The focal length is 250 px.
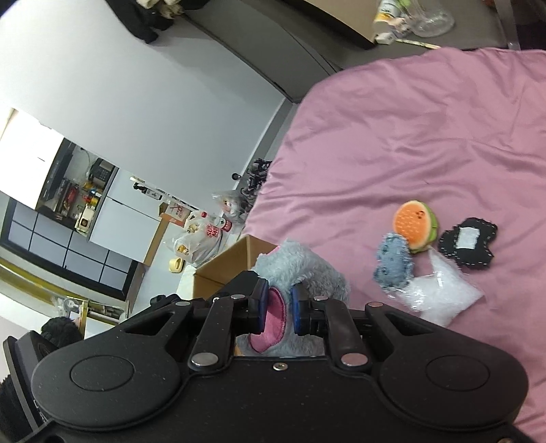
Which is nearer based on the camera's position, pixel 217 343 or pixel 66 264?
pixel 217 343

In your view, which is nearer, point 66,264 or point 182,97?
point 182,97

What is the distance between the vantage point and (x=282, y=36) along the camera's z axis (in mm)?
1015

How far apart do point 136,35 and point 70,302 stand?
2.764 m

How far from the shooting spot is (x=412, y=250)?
0.252 metres

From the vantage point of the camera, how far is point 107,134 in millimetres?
1032

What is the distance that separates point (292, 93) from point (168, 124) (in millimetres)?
812

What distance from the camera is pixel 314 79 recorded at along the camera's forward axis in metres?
1.269

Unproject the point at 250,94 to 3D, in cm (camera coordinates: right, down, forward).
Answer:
(-18.5, -80.3, 142.8)

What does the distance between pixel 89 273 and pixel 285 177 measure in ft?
10.117

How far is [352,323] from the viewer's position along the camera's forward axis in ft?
0.249

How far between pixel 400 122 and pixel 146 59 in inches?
53.14

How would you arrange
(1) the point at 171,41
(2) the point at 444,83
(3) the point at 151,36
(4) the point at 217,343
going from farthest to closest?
(1) the point at 171,41, (3) the point at 151,36, (2) the point at 444,83, (4) the point at 217,343

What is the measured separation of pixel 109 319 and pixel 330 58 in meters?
3.217

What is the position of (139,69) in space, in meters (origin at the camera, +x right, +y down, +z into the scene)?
(-0.754, -0.825, 1.015)

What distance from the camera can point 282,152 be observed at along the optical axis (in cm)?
53.5

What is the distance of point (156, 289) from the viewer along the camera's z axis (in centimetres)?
207.5

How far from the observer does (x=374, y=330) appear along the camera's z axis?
7.6 centimetres

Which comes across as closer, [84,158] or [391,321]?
[391,321]

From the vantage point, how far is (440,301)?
18.8 centimetres

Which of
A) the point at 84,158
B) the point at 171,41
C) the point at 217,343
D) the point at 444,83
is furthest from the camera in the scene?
the point at 84,158

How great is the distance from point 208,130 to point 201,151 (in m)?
0.132

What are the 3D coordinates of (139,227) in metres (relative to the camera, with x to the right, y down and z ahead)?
(-1.419, 0.028, 2.283)
